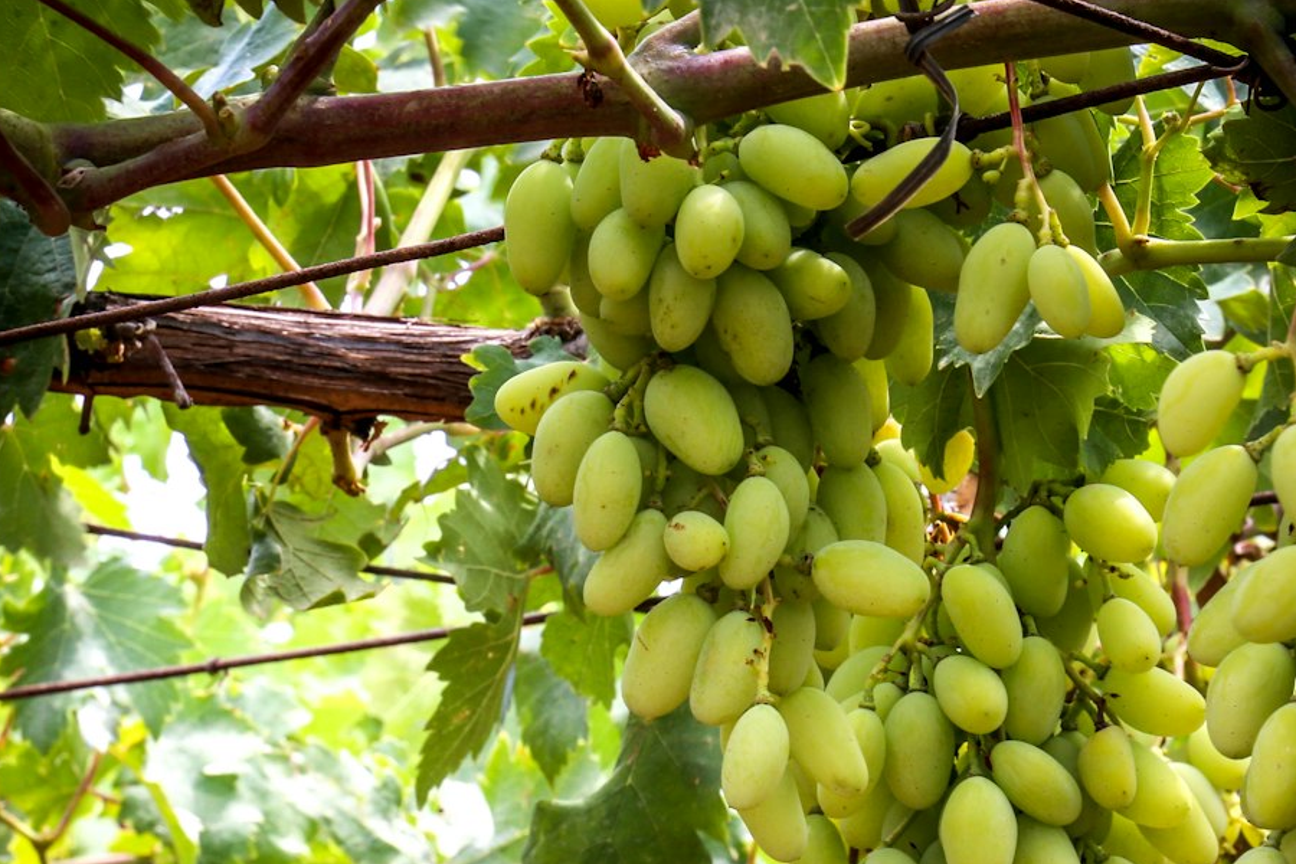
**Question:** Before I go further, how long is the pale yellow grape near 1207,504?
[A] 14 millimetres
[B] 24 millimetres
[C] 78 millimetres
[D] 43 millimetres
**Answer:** B

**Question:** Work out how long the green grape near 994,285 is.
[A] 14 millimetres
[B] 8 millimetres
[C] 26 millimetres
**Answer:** C

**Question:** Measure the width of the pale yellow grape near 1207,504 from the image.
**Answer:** 14 millimetres.

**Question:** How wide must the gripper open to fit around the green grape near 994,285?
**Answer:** 14 millimetres.

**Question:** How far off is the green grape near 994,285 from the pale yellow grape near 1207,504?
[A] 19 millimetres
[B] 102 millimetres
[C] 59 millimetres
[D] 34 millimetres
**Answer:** C

